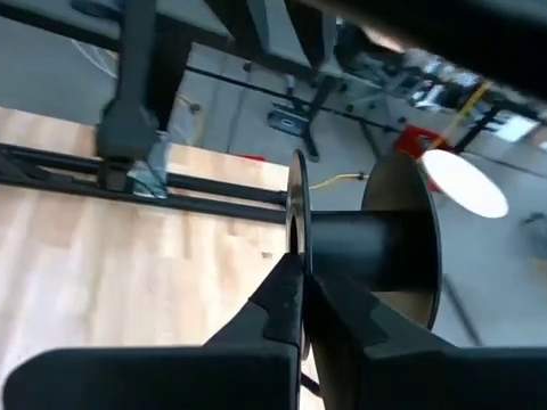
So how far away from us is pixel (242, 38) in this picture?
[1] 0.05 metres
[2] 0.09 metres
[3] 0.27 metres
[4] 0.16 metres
4
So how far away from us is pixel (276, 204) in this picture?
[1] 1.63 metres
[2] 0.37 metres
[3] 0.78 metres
3
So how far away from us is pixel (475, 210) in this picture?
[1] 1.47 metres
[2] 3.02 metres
1
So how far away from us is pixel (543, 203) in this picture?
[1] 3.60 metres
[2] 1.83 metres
1
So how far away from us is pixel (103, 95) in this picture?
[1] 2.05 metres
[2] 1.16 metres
1
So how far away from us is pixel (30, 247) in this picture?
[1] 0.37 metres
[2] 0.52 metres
2
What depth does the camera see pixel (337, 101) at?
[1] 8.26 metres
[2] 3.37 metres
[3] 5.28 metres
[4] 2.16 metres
2
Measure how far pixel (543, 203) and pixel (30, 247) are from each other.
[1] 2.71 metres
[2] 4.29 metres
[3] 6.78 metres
2
